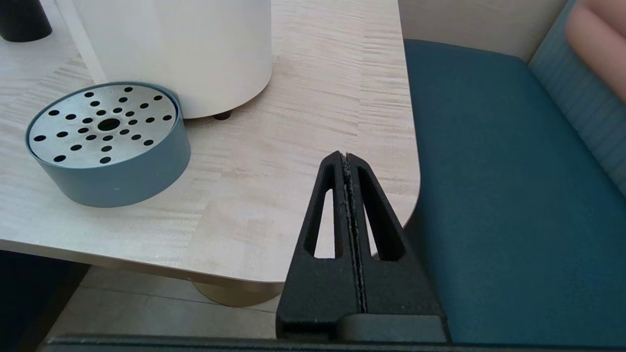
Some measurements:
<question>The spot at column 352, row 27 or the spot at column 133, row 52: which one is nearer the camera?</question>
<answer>the spot at column 133, row 52</answer>
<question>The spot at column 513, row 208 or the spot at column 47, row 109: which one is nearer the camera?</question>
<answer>the spot at column 47, row 109</answer>
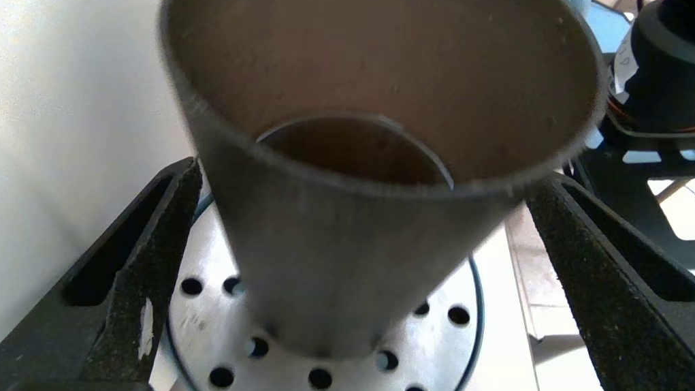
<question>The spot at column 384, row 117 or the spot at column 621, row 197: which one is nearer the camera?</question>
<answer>the spot at column 384, row 117</answer>
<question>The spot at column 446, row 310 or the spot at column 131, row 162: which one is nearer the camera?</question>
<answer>the spot at column 131, row 162</answer>
